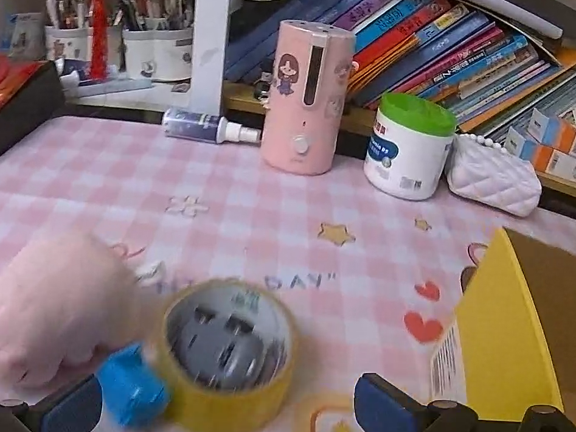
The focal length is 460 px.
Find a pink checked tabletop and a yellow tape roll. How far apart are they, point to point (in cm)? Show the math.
Pink checked tabletop: at (242, 184), depth ≈ 47.6 cm
Yellow tape roll: at (235, 403), depth ≈ 23.0 cm
Difference in the image plane ≈ 16.1 cm
Depth difference = 47.6 - 23.0 = 24.6 cm
Distance = √(difference in the image plane² + depth difference²) = √(16.1² + 24.6²) = 29.4 cm
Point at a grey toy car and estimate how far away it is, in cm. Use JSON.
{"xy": [224, 345], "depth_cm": 24.3}
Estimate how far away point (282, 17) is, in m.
0.55
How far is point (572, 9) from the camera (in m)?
0.46
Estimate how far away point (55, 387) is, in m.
0.26
